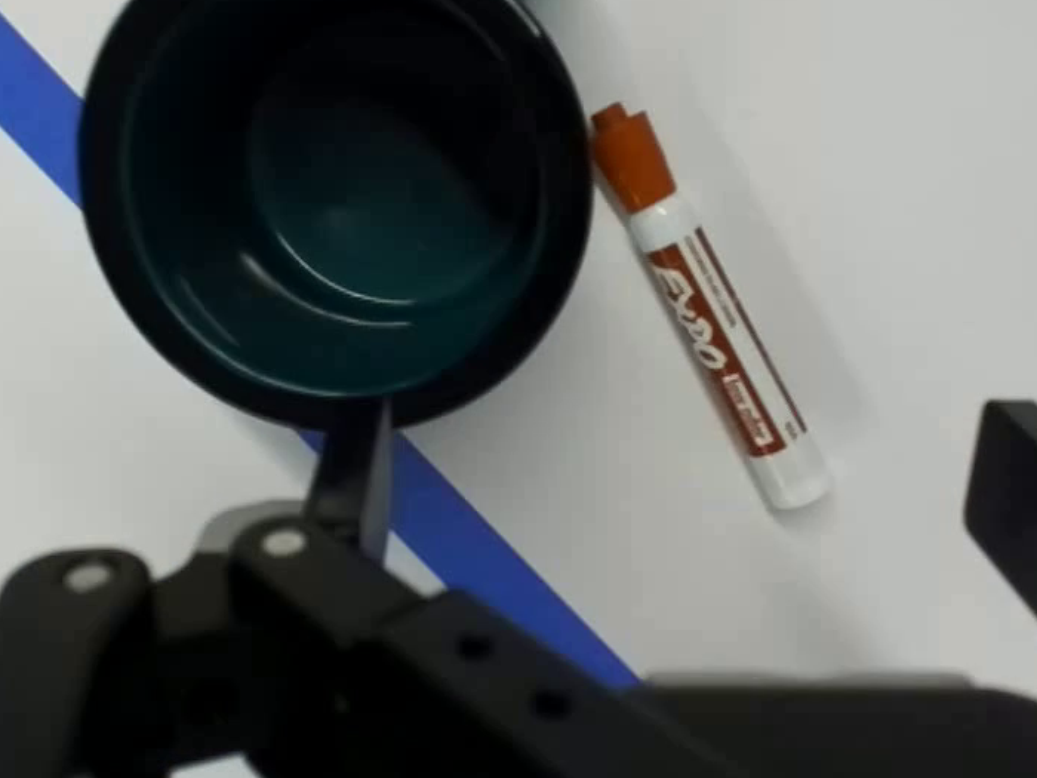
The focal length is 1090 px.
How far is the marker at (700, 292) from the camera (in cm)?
30.0
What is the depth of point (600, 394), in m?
0.308
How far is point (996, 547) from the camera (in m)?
0.152
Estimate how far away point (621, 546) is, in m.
0.317
